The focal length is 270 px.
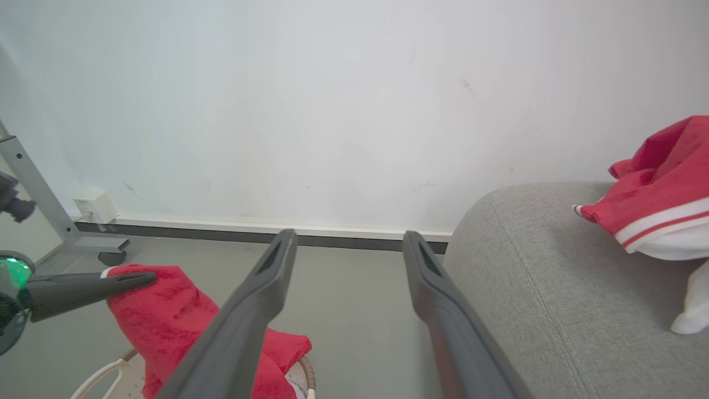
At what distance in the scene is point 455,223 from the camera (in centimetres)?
67.8

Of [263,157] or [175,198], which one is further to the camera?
[175,198]

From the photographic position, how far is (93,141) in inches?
27.44

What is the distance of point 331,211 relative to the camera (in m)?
0.713

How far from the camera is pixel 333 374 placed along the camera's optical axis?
0.495 metres

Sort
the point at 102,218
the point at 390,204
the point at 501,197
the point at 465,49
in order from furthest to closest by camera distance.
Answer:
the point at 102,218 → the point at 390,204 → the point at 465,49 → the point at 501,197

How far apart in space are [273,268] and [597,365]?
0.225m

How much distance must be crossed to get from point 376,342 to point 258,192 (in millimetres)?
469

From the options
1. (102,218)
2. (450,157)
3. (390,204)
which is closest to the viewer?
(450,157)

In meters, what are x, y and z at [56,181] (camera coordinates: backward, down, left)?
(-0.795, -0.123, 0.922)

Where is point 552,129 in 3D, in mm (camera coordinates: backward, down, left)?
(-522, -181, -395)

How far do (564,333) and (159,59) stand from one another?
0.802 m

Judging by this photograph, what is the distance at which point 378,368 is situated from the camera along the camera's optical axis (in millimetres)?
498

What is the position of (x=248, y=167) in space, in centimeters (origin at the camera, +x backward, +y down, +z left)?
(-67.4, -13.5, 26.2)

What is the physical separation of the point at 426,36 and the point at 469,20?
7.4cm

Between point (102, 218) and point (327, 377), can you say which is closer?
point (327, 377)

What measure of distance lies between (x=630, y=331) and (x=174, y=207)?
37.39 inches

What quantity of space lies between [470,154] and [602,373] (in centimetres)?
48.3

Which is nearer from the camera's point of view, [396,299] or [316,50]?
[316,50]

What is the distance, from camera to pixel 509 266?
0.898ft

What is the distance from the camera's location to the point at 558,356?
0.193m

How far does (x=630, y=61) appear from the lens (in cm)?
43.5

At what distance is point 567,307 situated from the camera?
0.211 m
